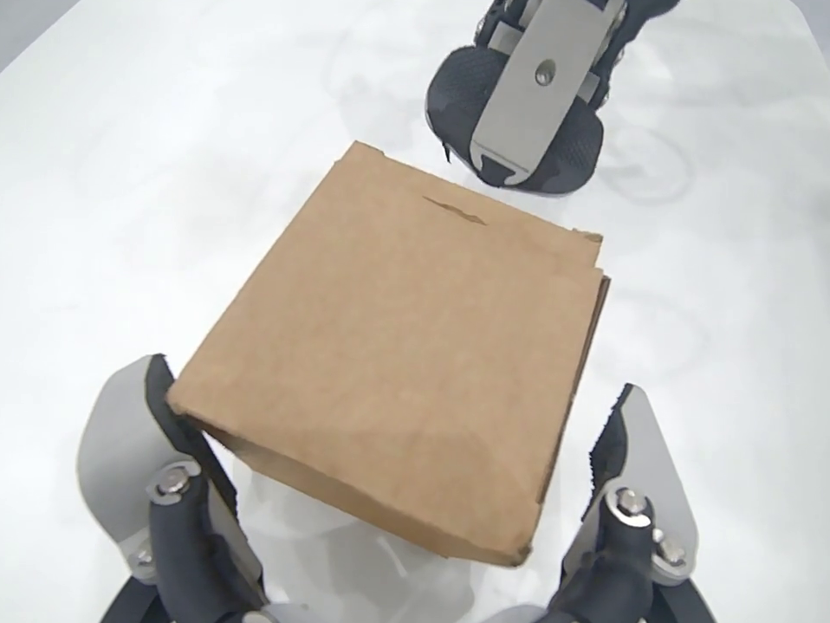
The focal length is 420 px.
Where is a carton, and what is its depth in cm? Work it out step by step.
Position in the image: (399, 347)
Edge pixels: (242, 288), (567, 414)
Size in pixels = √((567 − 242)² + (414 − 288)²) = 349 px
Real size ≈ 8.2 cm
Distance from the camera = focal length × real size / size in pixels = 420 × 8.2 / 349 = 9.9 cm
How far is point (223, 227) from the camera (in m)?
0.200
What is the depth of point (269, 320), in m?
0.094
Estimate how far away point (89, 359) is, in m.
0.167
